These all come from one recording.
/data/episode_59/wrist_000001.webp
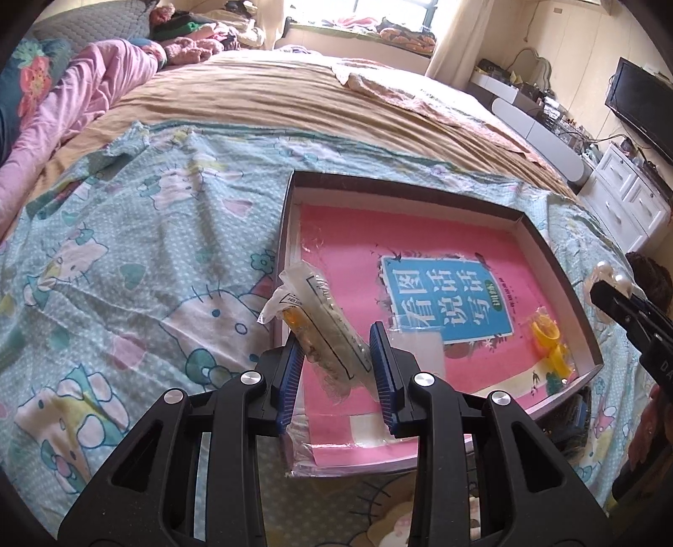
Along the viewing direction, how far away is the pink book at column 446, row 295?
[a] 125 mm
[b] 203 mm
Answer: b
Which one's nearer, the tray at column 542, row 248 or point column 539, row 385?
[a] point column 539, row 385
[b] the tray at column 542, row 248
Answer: a
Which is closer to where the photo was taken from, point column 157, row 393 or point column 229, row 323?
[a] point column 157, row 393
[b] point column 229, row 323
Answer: a
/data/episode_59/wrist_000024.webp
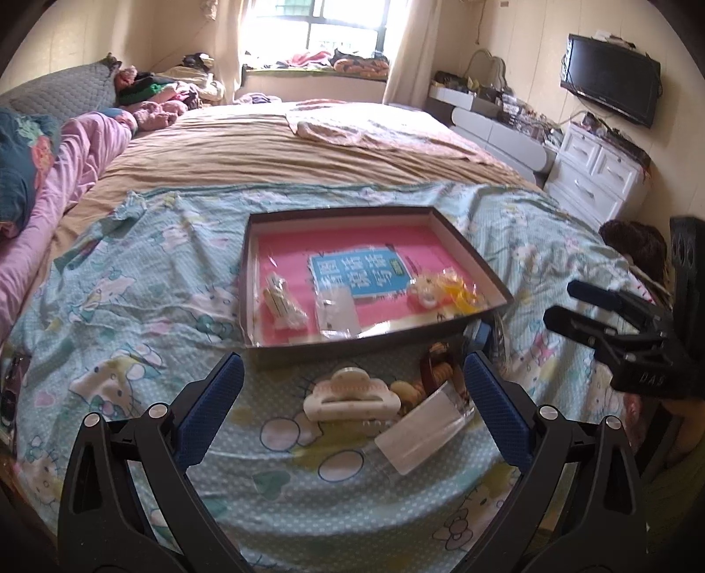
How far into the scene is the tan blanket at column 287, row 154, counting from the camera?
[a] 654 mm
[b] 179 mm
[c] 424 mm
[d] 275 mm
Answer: a
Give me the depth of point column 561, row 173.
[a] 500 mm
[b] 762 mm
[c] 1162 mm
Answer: c
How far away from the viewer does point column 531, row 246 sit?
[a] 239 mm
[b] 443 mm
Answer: b
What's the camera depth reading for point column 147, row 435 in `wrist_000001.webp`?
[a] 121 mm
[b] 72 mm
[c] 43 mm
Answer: c
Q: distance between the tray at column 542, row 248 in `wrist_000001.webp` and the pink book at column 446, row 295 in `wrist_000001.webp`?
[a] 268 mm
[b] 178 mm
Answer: b
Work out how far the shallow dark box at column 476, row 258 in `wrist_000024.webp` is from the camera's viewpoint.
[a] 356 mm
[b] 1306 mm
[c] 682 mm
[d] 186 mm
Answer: a
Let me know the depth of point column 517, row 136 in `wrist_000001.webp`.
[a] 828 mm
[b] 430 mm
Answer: a
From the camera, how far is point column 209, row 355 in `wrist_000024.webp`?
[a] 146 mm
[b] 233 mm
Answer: b
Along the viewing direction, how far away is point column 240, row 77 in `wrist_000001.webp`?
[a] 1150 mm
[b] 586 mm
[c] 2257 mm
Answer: b
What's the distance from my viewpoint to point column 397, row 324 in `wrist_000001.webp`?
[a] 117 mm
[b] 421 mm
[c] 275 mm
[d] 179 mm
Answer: d
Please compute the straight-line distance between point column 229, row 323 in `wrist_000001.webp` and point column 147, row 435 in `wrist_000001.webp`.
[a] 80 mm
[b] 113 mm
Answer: b
